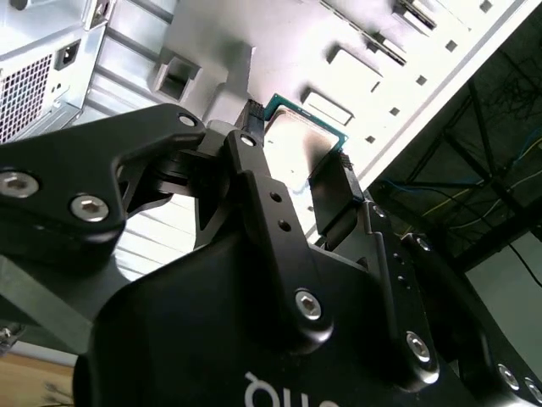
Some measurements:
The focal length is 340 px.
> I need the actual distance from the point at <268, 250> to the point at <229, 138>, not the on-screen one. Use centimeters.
5.0 cm
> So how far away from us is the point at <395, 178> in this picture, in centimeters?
140.9 cm
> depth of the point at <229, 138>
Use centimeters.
11.1 cm
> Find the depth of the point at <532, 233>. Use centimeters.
113.1 cm
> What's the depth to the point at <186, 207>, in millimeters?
443 mm
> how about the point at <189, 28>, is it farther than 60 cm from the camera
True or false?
false
